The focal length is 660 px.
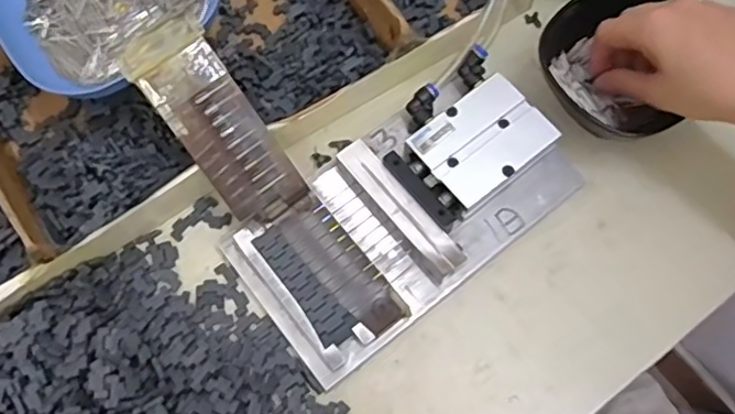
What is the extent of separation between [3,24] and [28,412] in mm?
242

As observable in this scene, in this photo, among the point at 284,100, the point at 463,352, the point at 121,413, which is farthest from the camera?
the point at 284,100

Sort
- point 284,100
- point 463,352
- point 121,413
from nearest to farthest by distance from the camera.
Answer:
1. point 121,413
2. point 463,352
3. point 284,100

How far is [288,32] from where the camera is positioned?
0.490 meters

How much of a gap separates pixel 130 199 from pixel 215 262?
0.069 m

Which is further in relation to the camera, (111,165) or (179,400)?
(111,165)

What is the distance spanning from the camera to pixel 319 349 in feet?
1.318

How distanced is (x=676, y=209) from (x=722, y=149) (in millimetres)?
55

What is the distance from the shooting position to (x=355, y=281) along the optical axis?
0.412 metres

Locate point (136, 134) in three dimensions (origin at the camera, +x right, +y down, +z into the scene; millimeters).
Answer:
(-159, -50, 457)

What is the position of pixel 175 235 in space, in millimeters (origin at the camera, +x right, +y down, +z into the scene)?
(-129, 19, 447)

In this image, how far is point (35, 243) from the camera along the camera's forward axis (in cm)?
38.2

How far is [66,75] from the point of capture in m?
0.433

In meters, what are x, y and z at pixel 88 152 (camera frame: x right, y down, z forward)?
(-0.189, -0.037, 0.450)

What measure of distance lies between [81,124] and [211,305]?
16.0 centimetres

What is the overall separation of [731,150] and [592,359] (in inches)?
7.11

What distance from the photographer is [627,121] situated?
1.476 feet

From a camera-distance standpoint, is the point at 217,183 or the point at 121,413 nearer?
the point at 121,413

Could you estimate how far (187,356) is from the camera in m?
0.408

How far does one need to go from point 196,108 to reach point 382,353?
0.192m

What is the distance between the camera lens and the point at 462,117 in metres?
0.439

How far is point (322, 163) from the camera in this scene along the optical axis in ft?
1.519

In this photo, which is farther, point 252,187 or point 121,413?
point 252,187
